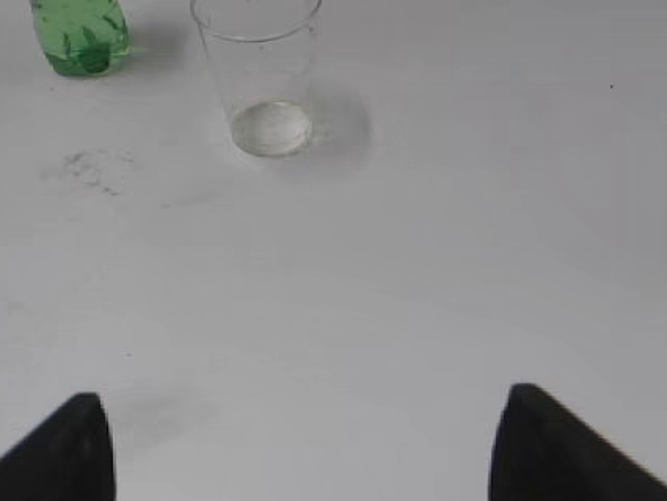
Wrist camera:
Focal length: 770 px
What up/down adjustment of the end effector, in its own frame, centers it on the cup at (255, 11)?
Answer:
up 3.5 cm
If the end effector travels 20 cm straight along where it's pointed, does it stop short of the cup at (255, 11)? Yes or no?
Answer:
yes
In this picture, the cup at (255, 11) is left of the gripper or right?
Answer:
left
